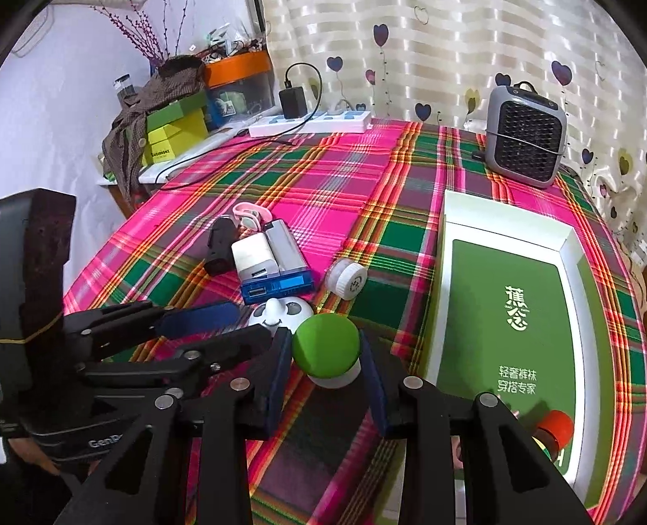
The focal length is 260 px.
Q: The spot at (492,246) — depth? [centimeters]
A: Around 19.6 cm.
Q: Does the spot at (174,325) or the spot at (123,145) sit farther from the camera?
A: I think the spot at (123,145).
Q: How much farther off is the spot at (251,174) than the spot at (248,320)? [centimeters]
A: The spot at (251,174) is farther by 17.2 cm.
Q: The spot at (387,226) — depth? [centimeters]
A: 23.6 cm, roughly.
Q: depth of the spot at (374,54)
[centimeters]
A: The spot at (374,54) sits about 48.2 cm away.
